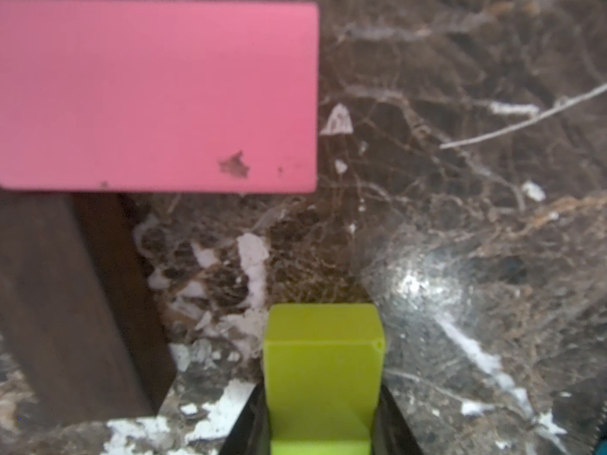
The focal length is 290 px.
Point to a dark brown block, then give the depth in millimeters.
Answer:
(45,299), 67 millimeters

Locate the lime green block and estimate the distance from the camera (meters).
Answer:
[323,362], 0.071 meters

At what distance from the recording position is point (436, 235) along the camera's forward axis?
74mm

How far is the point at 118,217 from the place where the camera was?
72mm

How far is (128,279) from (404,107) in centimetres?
7.7

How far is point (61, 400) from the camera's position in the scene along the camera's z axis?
79mm

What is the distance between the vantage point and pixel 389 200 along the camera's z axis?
0.071m

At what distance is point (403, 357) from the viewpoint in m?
0.089

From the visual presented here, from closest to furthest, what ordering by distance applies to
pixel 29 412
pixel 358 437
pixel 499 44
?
pixel 499 44, pixel 358 437, pixel 29 412

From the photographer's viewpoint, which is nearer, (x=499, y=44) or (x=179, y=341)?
(x=499, y=44)

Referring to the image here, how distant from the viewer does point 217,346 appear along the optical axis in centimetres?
9.0

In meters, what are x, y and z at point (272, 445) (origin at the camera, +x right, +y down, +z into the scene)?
(-0.008, 0.058, 0.082)

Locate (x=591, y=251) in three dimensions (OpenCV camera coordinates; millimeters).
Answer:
(78, 6, 74)

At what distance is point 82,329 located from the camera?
70 millimetres

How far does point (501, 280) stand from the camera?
0.078m

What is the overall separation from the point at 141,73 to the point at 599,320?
0.129 m

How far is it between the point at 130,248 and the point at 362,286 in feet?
0.200

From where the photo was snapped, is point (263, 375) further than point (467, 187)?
Yes

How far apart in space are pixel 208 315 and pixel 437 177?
7.1 cm
